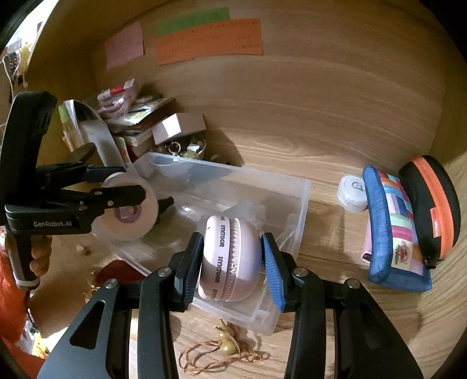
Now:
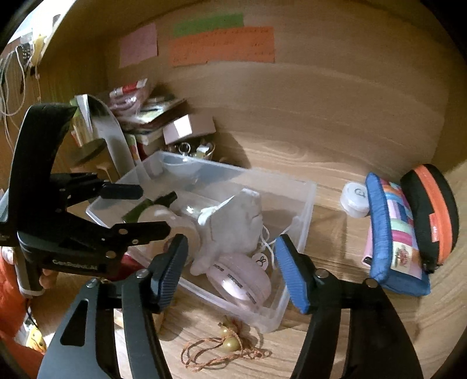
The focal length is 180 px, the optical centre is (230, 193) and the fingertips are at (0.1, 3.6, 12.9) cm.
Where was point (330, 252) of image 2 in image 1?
[328, 249]
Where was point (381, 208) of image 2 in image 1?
[379, 202]
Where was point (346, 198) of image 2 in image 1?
[343, 192]
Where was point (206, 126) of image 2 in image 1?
[196, 124]
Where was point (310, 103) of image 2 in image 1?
[302, 96]
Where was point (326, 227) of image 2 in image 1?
[323, 223]
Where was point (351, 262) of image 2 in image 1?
[350, 259]
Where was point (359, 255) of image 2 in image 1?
[358, 251]
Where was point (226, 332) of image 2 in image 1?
[222, 336]
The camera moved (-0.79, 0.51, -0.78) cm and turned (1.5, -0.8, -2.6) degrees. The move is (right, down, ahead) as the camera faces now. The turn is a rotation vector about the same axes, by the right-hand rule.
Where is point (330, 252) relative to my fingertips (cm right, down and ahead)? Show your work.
Same point in image 1: (328, 249)
Lens distortion: too large to triangulate
Depth ≈ 21.4 cm
Right of the camera ≈ 14.0 cm
Down from the camera ≈ 8.2 cm
Offset = (right, down, depth) - fingertips = (14.0, 8.2, 21.4) - (0.1, 3.6, 12.9) = (13.9, 4.6, 8.5) cm
Between the fingers? no
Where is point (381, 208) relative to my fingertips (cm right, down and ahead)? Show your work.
Same point in image 1: (379, 202)
Lens distortion: too large to triangulate
Depth ≈ 18.5 cm
Right of the camera ≈ 21.0 cm
Down from the camera ≈ 2.0 cm
Offset = (right, down, depth) - fingertips = (21.0, 2.0, 18.5) - (0.1, 3.6, 12.9) = (20.9, -1.6, 5.6) cm
Between the fingers? no
